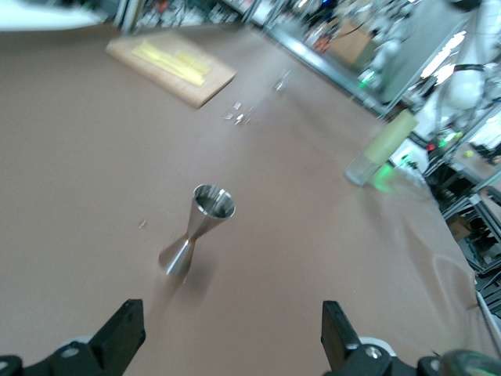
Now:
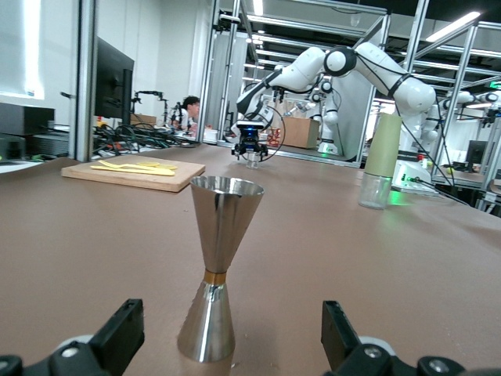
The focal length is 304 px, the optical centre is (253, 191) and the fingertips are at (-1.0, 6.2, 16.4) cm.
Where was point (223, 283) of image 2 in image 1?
[193, 243]
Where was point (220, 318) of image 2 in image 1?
[184, 259]
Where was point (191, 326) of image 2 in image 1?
[168, 253]
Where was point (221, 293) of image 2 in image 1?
[190, 247]
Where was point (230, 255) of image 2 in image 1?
[203, 234]
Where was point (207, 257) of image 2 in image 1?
[189, 230]
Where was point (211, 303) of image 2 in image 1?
[183, 249]
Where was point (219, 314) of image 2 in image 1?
[185, 257]
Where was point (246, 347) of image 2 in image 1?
[195, 273]
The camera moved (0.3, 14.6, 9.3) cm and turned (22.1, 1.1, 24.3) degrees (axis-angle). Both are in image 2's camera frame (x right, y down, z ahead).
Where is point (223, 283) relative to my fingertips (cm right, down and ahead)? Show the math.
Same point in image 1: (193, 243)
Lens distortion: small
Corrected for the turn = (193, 243) rotated by (-22.1, -1.1, -24.3) degrees = (235, 403)
Disparity in y = 403 − 283 = 120 px
Pixels from centre = 403 − 191 = 212 px
Depth = (focal length × move down − pixels from centre × move ahead) / disparity = (304 × 14.6 − 212 × 9.3) / 120 = (4438.4 − 1971.6) / 120 = 2466.8 / 120 = 20.6 cm
Right of the camera = (x − centre x) × depth / focal length = (223 − 253) × 20.6 / 304 = -2.0 cm
Down from the camera = (y − centre y) × depth / focal length = (283 − 191) × 20.6 / 304 = 6.2 cm
From the fingertips = (right, down, depth) − fingertips = (-2.0, 6.2, 20.6) − (-1.0, 6.2, 16.4) = (-1.0, 0.0, 4.2) cm
Is that point where the fingertips would close? no
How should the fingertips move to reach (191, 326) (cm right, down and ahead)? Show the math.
Same point in image 1: (168, 253)
Lens distortion: small
Corrected for the turn = (168, 253) rotated by (-22.1, -1.1, -24.3) degrees = (212, 431)
Disparity in y = 431 − 326 = 105 px
Pixels from centre = 431 − 191 = 240 px
Depth = (focal length × move down − pixels from centre × move ahead) / disparity = (304 × 14.6 − 240 × 9.3) / 105 = (4438.4 − 2232) / 105 = 2206.4 / 105 = 21.0 cm
Right of the camera = (x − centre x) × depth / focal length = (191 − 253) × 21.0 / 304 = -4.3 cm
Down from the camera = (y − centre y) × depth / focal length = (326 − 191) × 21.0 / 304 = 9.3 cm
From the fingertips = (right, down, depth) − fingertips = (-4.3, 9.3, 21.0) − (-1.0, 6.2, 16.4) = (-3.3, 3.1, 4.6) cm
Is that point where the fingertips would close? no
